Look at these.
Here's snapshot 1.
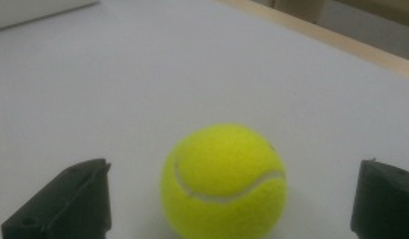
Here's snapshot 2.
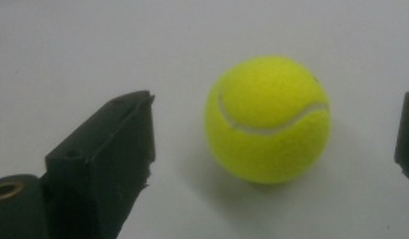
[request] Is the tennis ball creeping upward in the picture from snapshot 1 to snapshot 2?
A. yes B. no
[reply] A. yes
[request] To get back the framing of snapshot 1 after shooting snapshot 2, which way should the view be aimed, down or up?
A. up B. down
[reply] A. up
